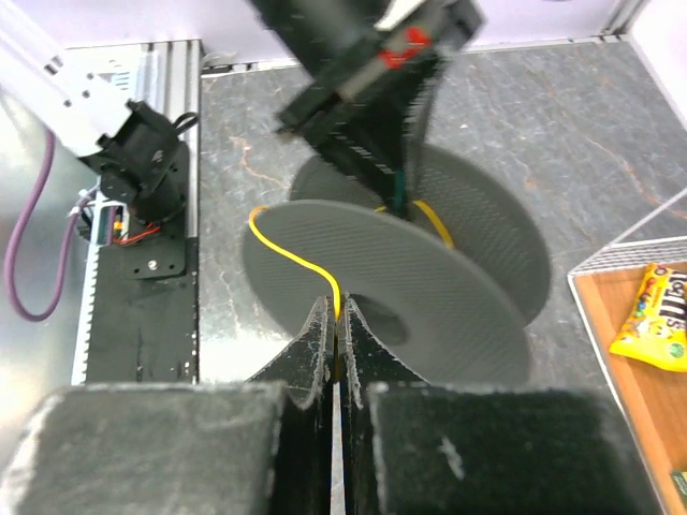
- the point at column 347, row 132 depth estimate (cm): 22.9
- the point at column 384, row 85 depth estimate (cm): 18.5
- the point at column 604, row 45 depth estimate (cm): 68.7
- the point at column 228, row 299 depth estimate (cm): 48.3
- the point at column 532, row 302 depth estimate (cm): 27.5
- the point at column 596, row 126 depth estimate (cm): 61.0
